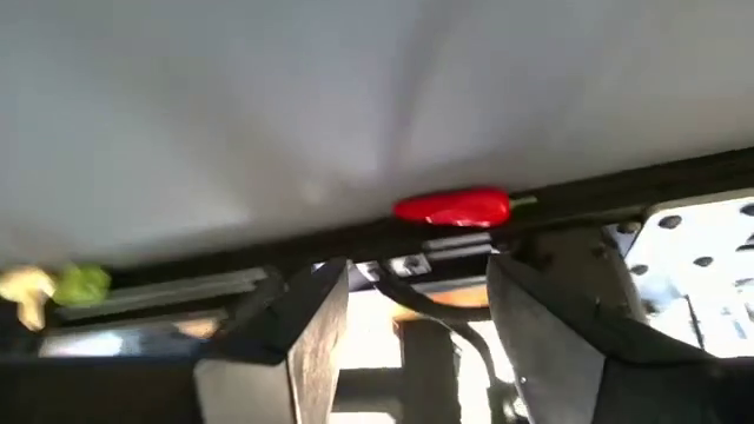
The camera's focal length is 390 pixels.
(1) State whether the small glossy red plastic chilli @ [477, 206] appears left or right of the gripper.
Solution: right
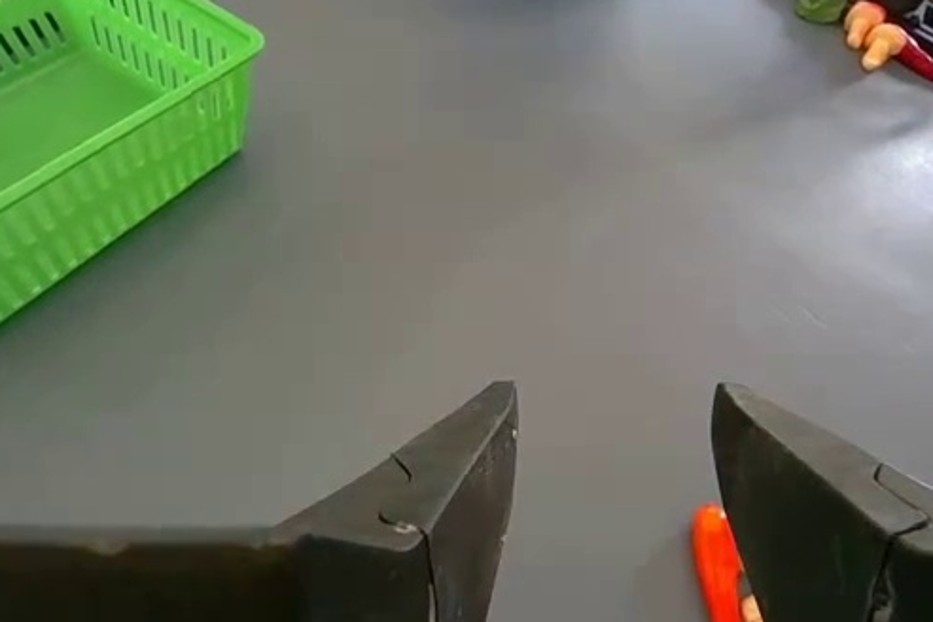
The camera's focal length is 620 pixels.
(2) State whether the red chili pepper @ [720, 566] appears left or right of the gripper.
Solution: right
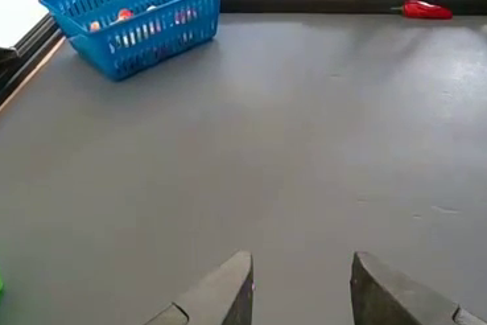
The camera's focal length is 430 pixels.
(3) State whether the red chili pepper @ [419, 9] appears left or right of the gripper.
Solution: right
